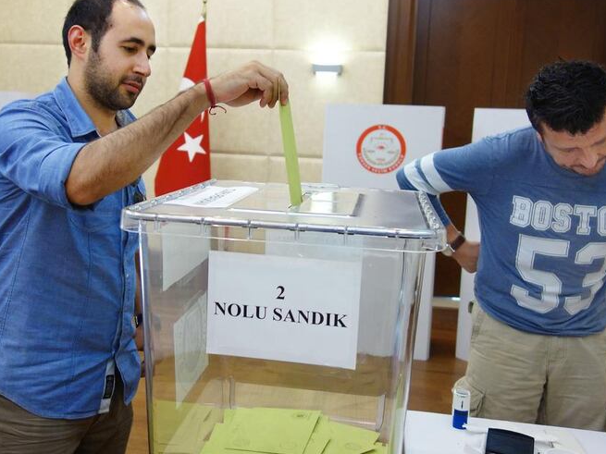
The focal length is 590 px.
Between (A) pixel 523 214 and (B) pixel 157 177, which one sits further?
(B) pixel 157 177

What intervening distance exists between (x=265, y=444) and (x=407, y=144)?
101 inches

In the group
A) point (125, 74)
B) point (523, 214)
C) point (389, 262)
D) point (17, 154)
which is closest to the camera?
point (389, 262)

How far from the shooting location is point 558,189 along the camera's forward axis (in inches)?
49.5

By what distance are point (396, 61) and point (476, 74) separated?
1.84 feet

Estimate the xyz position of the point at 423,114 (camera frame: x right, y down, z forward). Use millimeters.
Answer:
(604, -567, 2968)

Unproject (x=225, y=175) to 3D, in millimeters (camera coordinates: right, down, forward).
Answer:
(-527, -352, 4063)

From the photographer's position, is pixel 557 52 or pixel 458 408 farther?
pixel 557 52

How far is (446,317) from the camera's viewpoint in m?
3.89

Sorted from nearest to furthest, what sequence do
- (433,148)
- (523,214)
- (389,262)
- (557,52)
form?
(389,262), (523,214), (433,148), (557,52)

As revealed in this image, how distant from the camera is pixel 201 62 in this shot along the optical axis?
345 cm

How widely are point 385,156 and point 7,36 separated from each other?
2.82 meters

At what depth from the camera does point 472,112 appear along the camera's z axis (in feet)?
12.8

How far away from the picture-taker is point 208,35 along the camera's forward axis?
3.91m

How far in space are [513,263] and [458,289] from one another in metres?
2.96

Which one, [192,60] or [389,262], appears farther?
[192,60]

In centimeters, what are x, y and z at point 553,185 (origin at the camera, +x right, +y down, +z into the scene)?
(54, -9, 126)

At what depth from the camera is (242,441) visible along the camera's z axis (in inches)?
23.0

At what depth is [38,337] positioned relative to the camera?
0.95 meters

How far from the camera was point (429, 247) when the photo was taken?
544mm

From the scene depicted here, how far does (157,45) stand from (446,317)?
2.61 m

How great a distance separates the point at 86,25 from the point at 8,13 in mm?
3581

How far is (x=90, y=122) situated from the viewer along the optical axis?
40.4 inches
